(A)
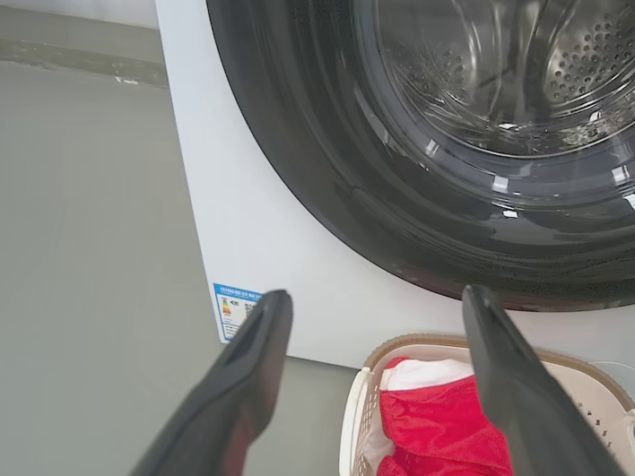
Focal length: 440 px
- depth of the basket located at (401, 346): 47.8 cm.
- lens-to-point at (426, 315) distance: 48.7 cm.
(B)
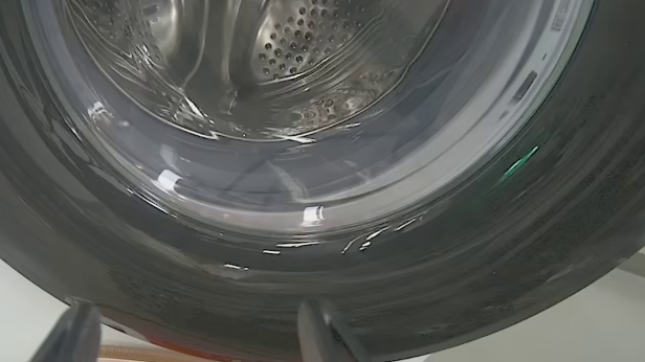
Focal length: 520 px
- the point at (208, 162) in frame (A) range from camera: 43.4 cm.
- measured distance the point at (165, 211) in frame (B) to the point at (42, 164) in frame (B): 8.8 cm.
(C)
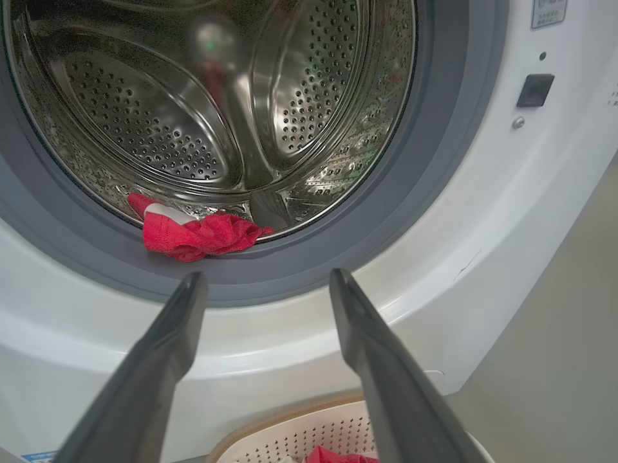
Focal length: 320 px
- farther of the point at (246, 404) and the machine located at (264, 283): The point at (246, 404).
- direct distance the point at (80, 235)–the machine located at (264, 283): 14.6 cm.
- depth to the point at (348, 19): 45.7 cm.
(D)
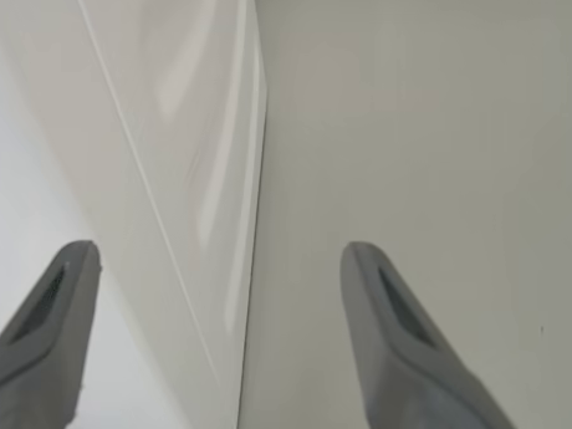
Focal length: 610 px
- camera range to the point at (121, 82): 21.6 cm.
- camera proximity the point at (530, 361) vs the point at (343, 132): The point at (530, 361).
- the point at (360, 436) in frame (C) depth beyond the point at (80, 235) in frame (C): 21.7 cm.
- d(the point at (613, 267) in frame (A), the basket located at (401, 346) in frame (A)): 23.1 cm.
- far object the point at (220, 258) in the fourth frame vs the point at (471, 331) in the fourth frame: The point at (471, 331) in the fourth frame.
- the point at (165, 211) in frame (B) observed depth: 34.6 cm.
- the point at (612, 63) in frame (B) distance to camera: 33.5 cm.
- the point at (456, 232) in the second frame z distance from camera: 38.3 cm.
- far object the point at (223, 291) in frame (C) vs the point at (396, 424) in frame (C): The point at (223, 291) in frame (C).
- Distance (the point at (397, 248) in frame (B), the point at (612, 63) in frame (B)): 16.8 cm.
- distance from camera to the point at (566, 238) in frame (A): 34.0 cm.
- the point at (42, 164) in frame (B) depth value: 29.9 cm.
